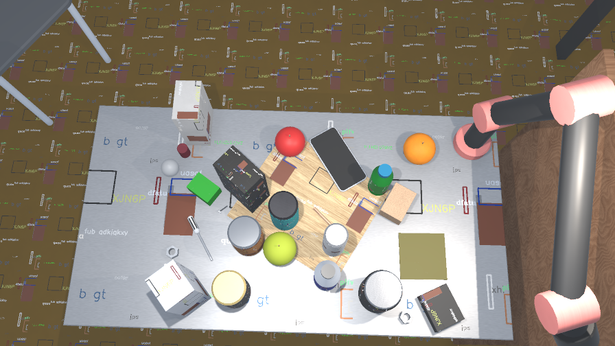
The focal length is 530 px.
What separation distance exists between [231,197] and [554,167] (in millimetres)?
772

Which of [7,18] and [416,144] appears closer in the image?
[416,144]

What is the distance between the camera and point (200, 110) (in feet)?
3.945

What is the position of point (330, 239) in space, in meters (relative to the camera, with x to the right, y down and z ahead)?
(0.049, 0.142, 1.121)

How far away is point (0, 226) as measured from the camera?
2.194 metres

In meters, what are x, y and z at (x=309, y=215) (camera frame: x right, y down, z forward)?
(0.006, 0.102, 1.274)

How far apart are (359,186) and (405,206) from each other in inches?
4.97

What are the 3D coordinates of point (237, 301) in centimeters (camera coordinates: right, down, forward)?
(-14.7, 26.8, 110.9)

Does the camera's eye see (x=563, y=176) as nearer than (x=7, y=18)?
Yes

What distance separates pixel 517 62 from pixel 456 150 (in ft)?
4.400

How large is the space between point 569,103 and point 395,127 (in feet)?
1.822

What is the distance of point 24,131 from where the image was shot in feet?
7.621

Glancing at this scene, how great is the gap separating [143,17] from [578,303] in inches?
88.99

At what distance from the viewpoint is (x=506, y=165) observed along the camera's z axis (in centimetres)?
155.8

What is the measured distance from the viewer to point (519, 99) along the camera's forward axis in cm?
101.8

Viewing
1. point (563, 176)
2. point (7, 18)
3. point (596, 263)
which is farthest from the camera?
point (7, 18)

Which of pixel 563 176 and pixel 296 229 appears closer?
pixel 563 176

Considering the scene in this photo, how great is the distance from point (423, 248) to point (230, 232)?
45.7 centimetres

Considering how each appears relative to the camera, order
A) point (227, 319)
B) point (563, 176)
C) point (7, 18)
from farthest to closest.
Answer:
point (7, 18), point (227, 319), point (563, 176)

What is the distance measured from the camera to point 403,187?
125.6 centimetres

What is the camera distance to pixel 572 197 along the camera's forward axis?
834 millimetres

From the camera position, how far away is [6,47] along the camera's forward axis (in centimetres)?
192.9

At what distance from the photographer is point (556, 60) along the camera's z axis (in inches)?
95.98
